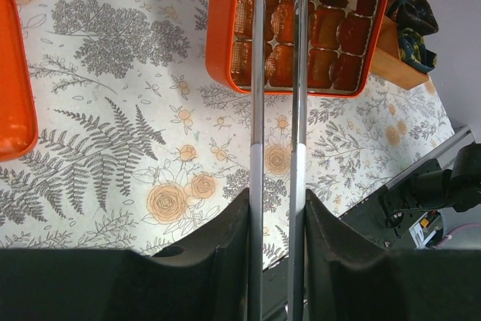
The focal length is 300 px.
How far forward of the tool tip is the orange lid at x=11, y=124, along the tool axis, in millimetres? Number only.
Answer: 98
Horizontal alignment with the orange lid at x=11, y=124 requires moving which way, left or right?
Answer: left
